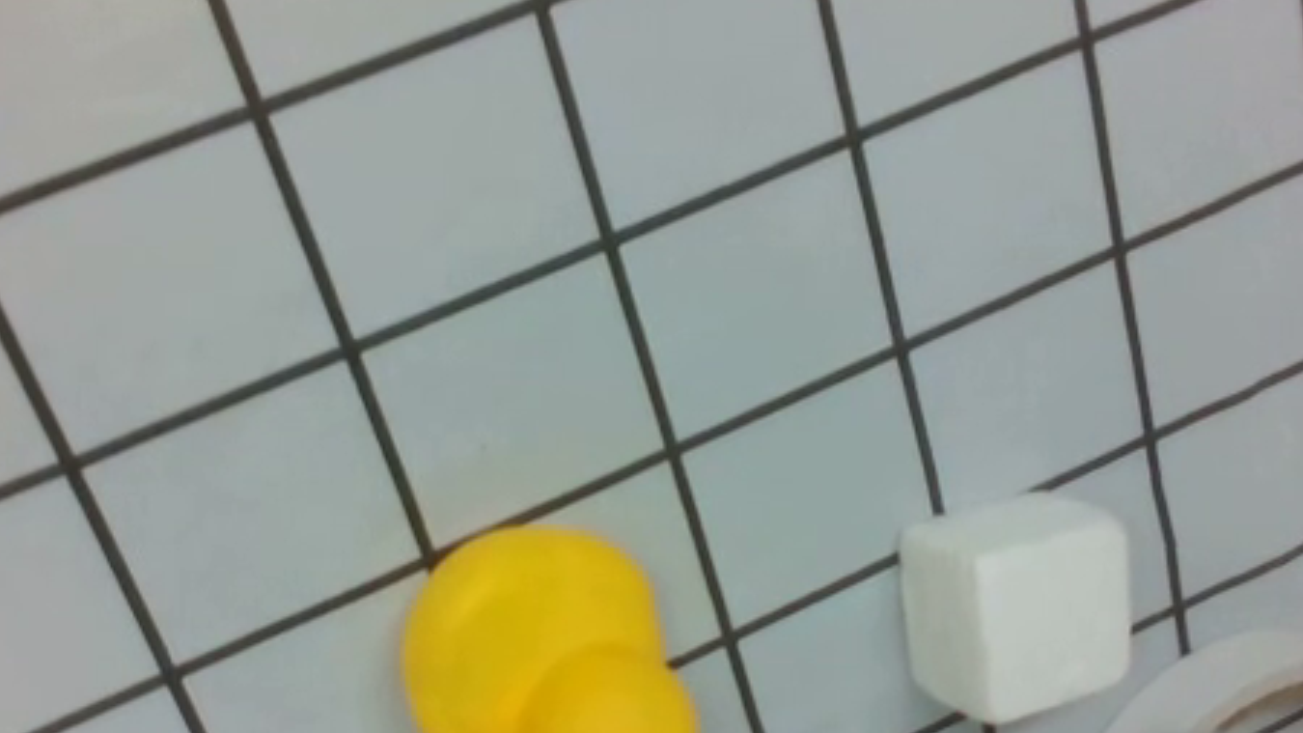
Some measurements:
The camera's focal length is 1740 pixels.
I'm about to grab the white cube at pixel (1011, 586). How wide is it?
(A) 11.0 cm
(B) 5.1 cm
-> B
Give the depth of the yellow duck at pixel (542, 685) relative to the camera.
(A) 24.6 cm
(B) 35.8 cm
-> B
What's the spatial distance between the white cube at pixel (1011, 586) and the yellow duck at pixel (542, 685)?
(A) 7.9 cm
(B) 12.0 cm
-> B
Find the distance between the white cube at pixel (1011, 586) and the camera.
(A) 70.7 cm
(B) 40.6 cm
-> B
